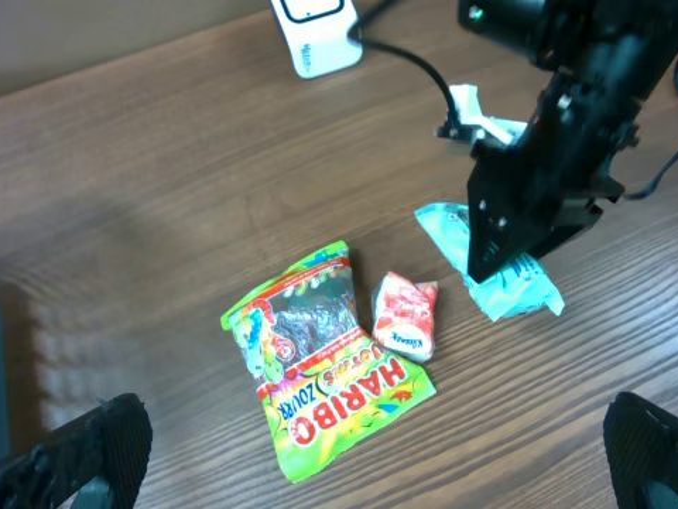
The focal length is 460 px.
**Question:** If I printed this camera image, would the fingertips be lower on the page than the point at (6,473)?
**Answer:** no

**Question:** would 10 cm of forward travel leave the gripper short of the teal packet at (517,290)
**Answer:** yes

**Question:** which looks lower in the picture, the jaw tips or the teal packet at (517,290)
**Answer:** the jaw tips

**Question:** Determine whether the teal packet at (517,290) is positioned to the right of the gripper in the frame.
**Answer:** yes

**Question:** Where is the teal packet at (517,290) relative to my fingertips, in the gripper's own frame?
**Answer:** right 10.3 cm, down 10.2 cm and forward 22.5 cm

